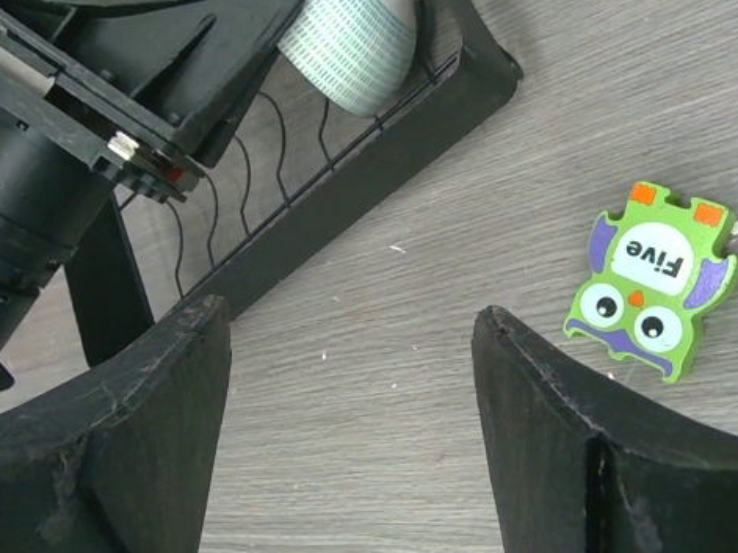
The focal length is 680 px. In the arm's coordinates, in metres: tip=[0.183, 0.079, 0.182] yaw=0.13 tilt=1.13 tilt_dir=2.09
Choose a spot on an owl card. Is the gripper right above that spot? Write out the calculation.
Owl card: at (663, 267)
Spot straight below the gripper: (597, 318)
Gap right in the image ≈ 0.027 m
Gap up in the image ≈ 0.020 m
Image right, in the arm's axes = (cos(yaw), sin(yaw)) = (cos(0.13), sin(0.13)) = (0.992, 0.130)
Image up, in the arm's axes = (-sin(yaw), cos(yaw)) = (-0.130, 0.992)
Move = gap right × image right + gap up × image up = 0.027 × (0.992, 0.130) + 0.020 × (-0.130, 0.992) = (0.024, 0.023) m
Target = tip + move = (0.183, 0.079) + (0.024, 0.023) = (0.207, 0.102) m
Length of the move = √(0.024² + 0.023²) = 0.033 m
Lined up (within 0.02 m)? 0.033 ≥ 0.02, so no
